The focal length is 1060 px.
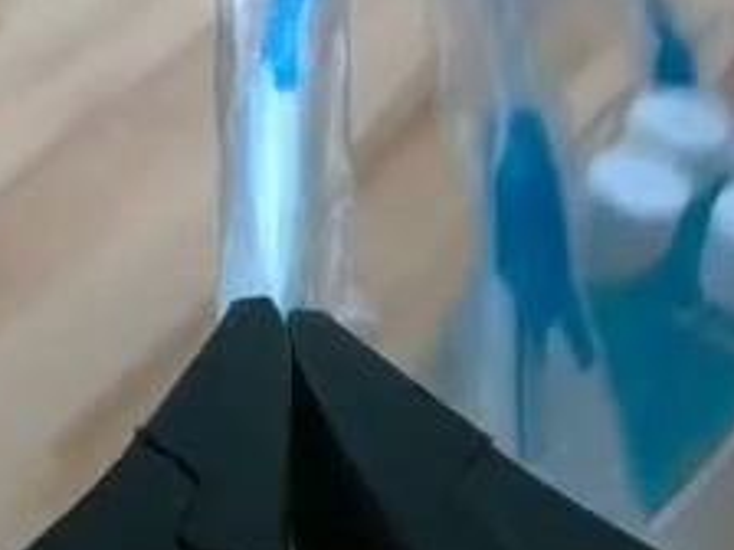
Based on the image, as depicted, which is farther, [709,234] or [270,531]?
[709,234]

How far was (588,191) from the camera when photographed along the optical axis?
0.250 meters

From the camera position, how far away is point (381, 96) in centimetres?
42.9

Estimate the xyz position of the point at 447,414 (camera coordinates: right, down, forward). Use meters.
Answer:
(0.006, 0.010, 0.084)

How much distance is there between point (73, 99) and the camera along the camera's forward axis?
1.374 ft

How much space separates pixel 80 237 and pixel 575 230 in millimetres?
186

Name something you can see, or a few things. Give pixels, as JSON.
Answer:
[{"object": "wrapped toothbrush", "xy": [263, 270]}]

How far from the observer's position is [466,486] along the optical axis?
73mm

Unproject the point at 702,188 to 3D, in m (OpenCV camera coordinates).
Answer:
(0.074, -0.020, 0.253)

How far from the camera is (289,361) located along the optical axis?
0.309 ft

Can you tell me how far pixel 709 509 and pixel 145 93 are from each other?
254 mm

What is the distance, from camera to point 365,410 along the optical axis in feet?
0.276

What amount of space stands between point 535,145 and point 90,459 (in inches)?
6.13

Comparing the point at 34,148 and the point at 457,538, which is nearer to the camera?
the point at 457,538

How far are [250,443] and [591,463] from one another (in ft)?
0.610

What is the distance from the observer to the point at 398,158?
0.403 m

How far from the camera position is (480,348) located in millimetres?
256
